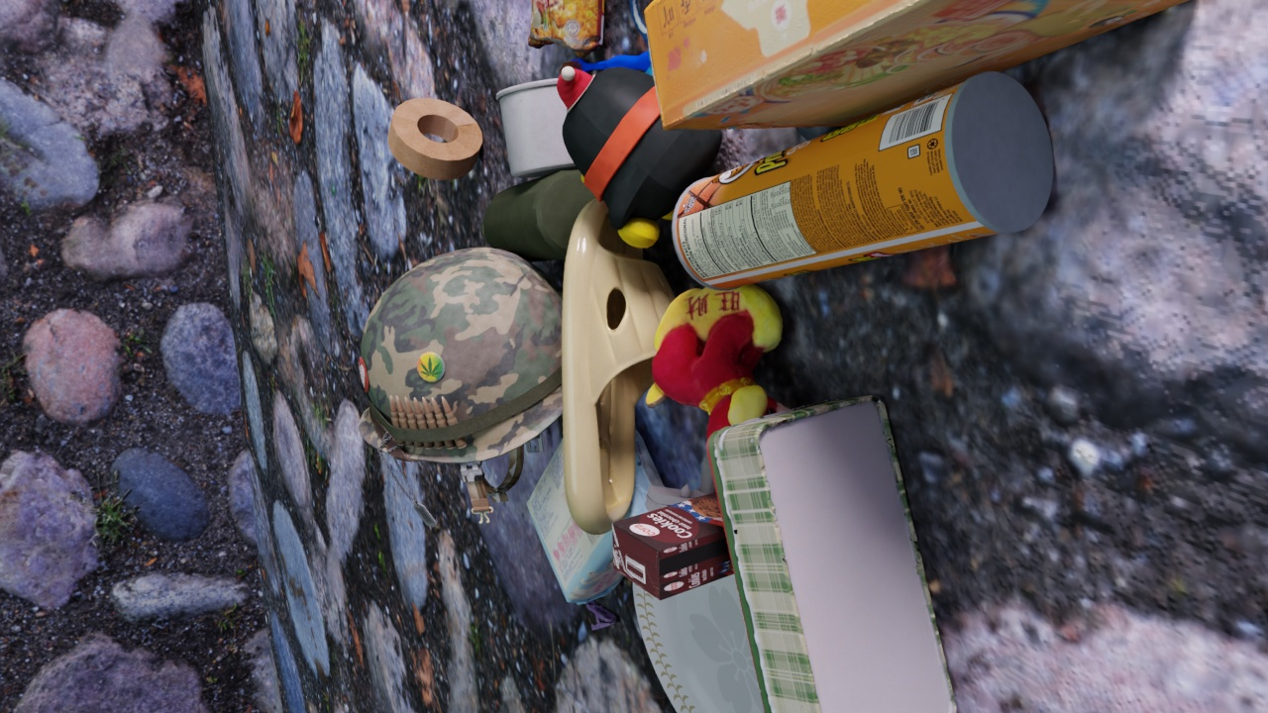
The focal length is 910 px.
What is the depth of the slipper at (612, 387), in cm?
68.4
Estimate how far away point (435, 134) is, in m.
0.934
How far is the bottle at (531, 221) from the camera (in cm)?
81.4
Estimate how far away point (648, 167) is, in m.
0.582
